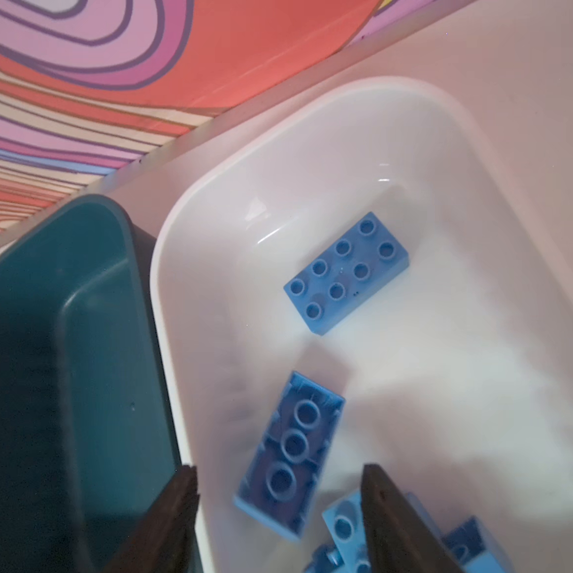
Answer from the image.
the dark blue bin located at (71,448) is the destination; in depth from the camera, the blue lego located at (367,257) goes farther
Relative to the white container located at (491,411), the dark blue bin located at (71,448) is on the left in the image.
Measured against the blue lego located at (367,257), the white container located at (491,411) falls to the right in the image.
the white container located at (491,411) is the destination; in depth from the camera, the dark blue bin located at (71,448) goes closer
In image terms, the vertical direction the blue lego located at (367,257) must move to reach the white container located at (491,411) is down.
Toward the dark blue bin located at (71,448), the blue lego located at (367,257) must move in the image in this vertical direction: down.
